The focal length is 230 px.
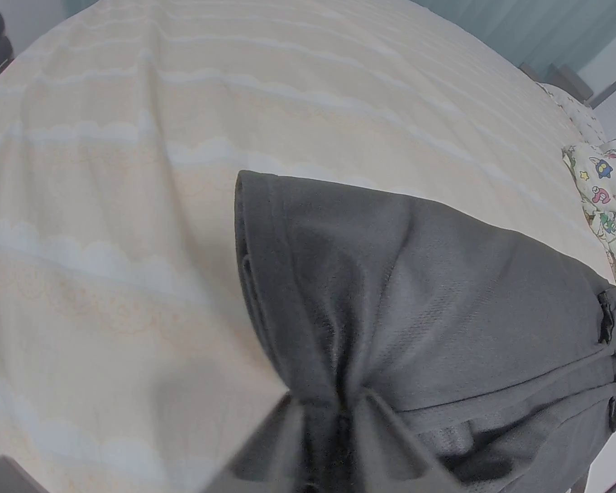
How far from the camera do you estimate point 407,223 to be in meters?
0.110

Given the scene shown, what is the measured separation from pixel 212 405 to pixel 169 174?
0.353 feet

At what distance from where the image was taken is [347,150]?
0.460 feet

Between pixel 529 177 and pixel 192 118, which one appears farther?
pixel 529 177

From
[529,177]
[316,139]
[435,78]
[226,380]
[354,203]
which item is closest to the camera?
[226,380]

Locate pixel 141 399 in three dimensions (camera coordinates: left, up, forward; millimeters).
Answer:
(65, -56, 67)

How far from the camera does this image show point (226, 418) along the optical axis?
7.2cm

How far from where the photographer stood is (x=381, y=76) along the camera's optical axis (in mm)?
196

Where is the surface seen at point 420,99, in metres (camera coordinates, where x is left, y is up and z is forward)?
(-0.107, 0.147, 0.196)

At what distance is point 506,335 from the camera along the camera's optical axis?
10.2 centimetres

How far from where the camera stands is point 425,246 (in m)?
0.107

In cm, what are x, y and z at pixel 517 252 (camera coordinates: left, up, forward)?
(-14.2, -0.1, 12.4)

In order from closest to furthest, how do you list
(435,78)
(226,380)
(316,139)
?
(226,380)
(316,139)
(435,78)

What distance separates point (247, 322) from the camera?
0.296ft

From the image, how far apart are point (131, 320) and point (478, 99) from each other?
1.402 ft

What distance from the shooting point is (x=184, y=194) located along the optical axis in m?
0.106

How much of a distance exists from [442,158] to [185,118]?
0.182m

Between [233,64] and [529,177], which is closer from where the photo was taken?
[233,64]

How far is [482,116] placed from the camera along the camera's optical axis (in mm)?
230

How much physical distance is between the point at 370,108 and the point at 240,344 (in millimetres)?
182

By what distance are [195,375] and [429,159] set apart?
0.193 m

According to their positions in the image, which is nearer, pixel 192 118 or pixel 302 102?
pixel 192 118
